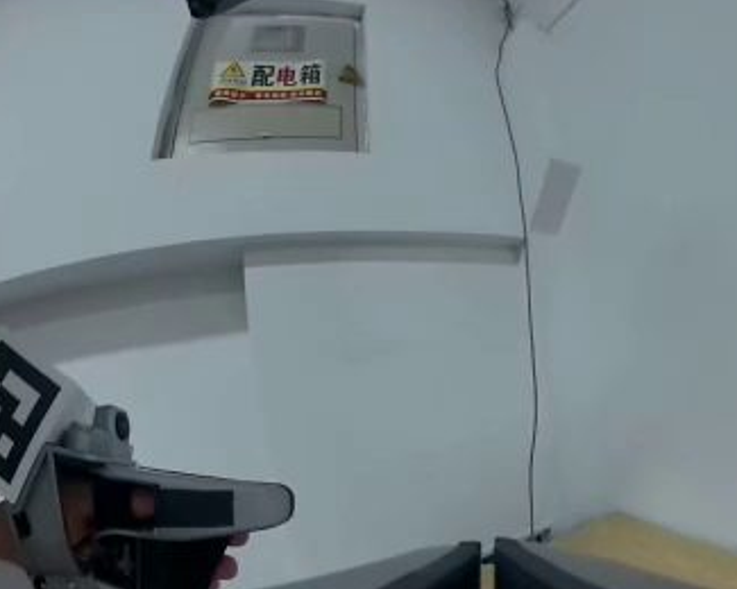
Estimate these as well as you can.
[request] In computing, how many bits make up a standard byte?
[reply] A standard byte is made up of eight bits.
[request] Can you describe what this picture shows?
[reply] A gripper, with a hand partly visible and a black-and-white marker at the left, is in front of pale walls with an electrical box, a hanging dark cable and a yellowish surface at the lower right.
[request] From this vantage point, how far off is pixel x=357, y=524, in centimeters? Just the number.
[reply] 64.7
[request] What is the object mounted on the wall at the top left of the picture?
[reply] It is an electrical distribution box with a grey door and a warning label.
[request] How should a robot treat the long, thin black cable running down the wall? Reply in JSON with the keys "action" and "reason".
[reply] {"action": "Avoid pulling or snagging it", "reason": "It may be carrying power or a signal and could be damaged or come loose"}
